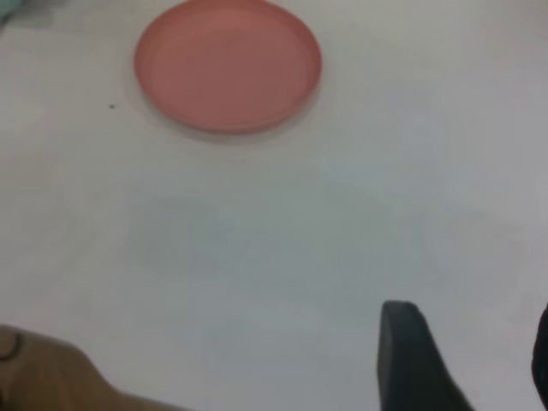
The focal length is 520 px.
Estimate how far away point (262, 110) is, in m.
0.552
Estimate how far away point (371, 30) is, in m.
0.627
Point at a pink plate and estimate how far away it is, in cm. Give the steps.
Pixel: (225, 66)
Edges: (134, 66), (321, 66)
Apparent size = 321 − 134 = 187 px
Physical size ≈ 20.4 cm
Depth = focal length × physical size ÷ apparent size = 520 × 20.4 ÷ 187 = 56.7 cm
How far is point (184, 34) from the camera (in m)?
0.606
